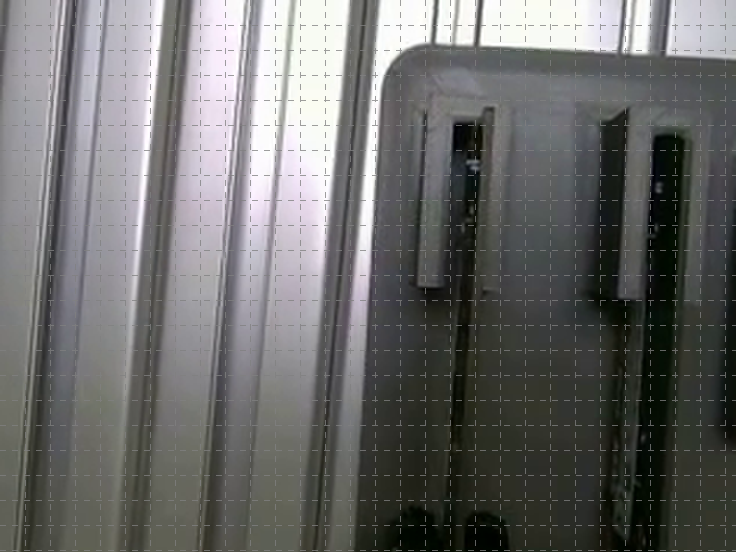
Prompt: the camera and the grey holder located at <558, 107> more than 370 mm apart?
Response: no

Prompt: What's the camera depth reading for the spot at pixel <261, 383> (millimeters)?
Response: About 197 mm.

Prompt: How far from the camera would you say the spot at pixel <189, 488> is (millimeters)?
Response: I'd estimate 197 mm.

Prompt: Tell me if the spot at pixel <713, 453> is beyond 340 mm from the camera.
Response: no

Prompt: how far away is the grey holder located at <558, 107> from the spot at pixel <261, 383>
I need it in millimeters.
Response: That's roughly 85 mm.

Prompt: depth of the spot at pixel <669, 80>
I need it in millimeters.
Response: Roughly 183 mm from the viewpoint.

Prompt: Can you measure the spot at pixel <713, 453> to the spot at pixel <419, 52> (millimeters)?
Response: 100 mm or so.

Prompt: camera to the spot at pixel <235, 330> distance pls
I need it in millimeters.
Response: Looks like 198 mm.

